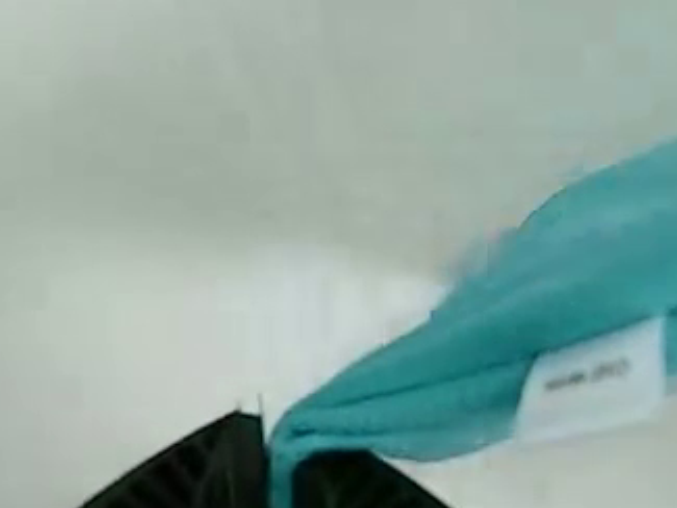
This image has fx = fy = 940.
Give the depth of the spot at pixel (596, 492) relative to the camera. Round it. Answer: 0.26 meters
Find out if the spot at pixel (136, 161) is farther than 0.5 meters from the camera
Answer yes or no. Answer: no
Check: the spot at pixel (613, 82) nearer than 0.1 meters to camera? Answer yes or no. Answer: no
